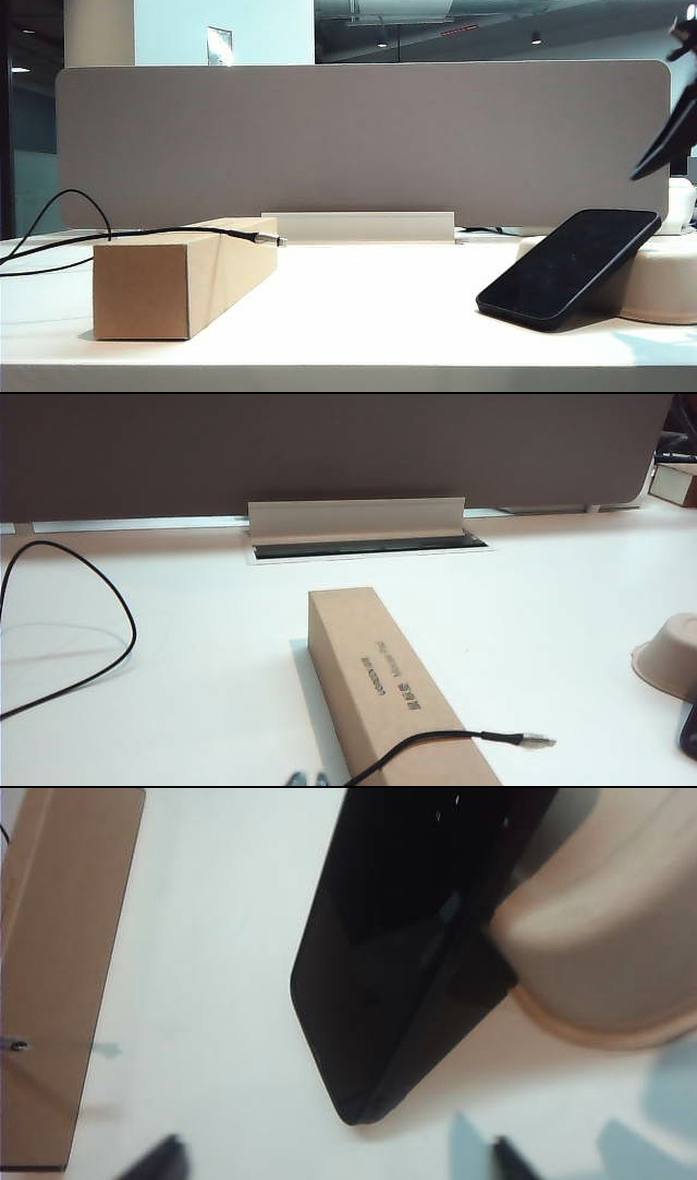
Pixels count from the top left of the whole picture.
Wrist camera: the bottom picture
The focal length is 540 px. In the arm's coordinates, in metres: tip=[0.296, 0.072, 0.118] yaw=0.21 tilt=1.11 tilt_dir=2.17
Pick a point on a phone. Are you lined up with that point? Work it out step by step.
Phone: at (421, 884)
Spot straight below the gripper: (554, 1175)
Gap right in the picture ≈ -0.007 m
Gap up in the picture ≈ 0.075 m
Picture right, in the arm's axes = (cos(yaw), sin(yaw)) = (cos(0.21), sin(0.21)) = (0.978, 0.208)
Picture up, in the arm's axes = (-sin(yaw), cos(yaw)) = (-0.208, 0.978)
Move = gap right * picture right + gap up * picture up = -0.007 * (0.978, 0.208) + 0.075 * (-0.208, 0.978) = (-0.022, 0.072) m
New position = tip + move = (0.296, 0.072) + (-0.022, 0.072) = (0.274, 0.144) m
Length of the move = sqrt((-0.022)^2 + 0.072^2) = 0.075 m
Lined up (within 0.02 m)? 0.075 >= 0.02, so no
